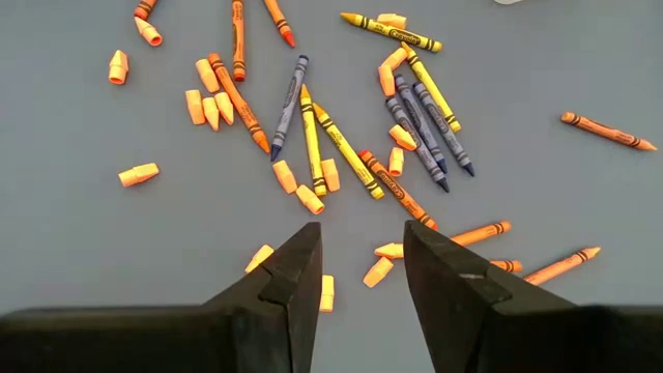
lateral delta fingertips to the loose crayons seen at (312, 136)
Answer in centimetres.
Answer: It's 2.5 centimetres to the left.
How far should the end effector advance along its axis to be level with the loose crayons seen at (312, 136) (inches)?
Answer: Roughly 6.5 inches ahead of the tips.
